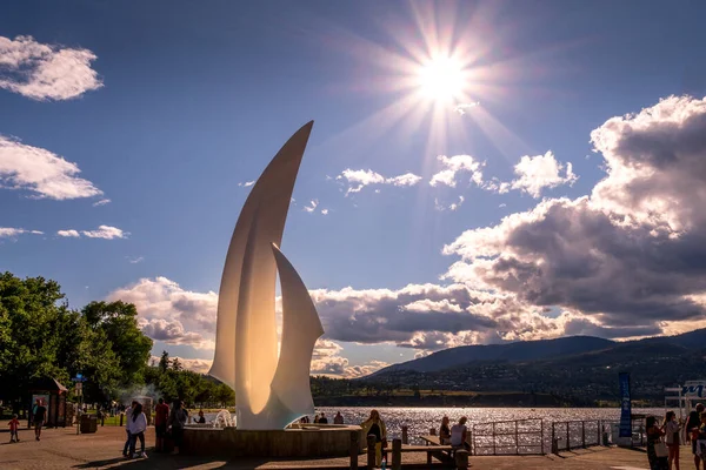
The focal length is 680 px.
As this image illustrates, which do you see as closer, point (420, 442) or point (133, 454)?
point (133, 454)

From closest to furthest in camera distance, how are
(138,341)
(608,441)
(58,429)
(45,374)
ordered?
(608,441) < (58,429) < (45,374) < (138,341)

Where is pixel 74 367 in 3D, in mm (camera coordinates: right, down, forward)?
(-22978, 10930, 55969)

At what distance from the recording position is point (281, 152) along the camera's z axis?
2538cm

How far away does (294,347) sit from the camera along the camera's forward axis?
22.0m

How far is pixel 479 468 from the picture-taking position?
19484 millimetres

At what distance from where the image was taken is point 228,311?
25.2 meters

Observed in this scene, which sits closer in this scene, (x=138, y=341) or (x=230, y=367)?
(x=230, y=367)

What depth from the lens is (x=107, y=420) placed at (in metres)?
55.8

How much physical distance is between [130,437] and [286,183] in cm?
1033

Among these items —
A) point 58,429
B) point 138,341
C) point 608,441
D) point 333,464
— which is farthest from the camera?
point 138,341

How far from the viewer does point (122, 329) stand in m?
79.1

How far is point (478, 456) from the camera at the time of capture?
24.2m

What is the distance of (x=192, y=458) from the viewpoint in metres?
19.8

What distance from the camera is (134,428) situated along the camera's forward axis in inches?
824

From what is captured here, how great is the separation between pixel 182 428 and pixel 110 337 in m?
62.3

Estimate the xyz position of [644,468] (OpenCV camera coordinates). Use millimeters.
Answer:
(8425, 6757, 19609)

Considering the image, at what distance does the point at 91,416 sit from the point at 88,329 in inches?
1272

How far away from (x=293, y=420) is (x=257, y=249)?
618 centimetres

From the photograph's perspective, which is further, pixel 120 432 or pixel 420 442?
pixel 420 442

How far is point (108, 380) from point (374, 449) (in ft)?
166

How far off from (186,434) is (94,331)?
178ft

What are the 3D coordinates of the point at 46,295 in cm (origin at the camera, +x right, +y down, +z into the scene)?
(-2985, 590, 6600)
